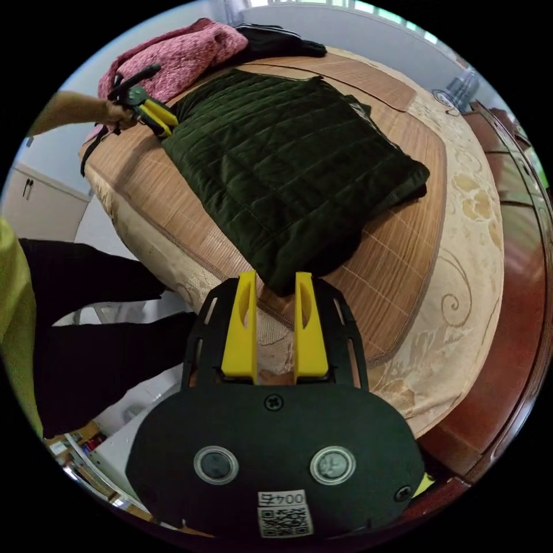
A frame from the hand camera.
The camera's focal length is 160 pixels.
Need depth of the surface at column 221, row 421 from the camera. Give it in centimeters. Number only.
3.8

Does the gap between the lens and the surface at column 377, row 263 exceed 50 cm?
No

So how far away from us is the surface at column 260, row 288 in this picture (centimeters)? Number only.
22.3

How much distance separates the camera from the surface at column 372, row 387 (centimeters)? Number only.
20.2

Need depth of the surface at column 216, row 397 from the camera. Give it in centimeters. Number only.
4.5

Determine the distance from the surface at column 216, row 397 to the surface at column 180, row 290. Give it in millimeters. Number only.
239

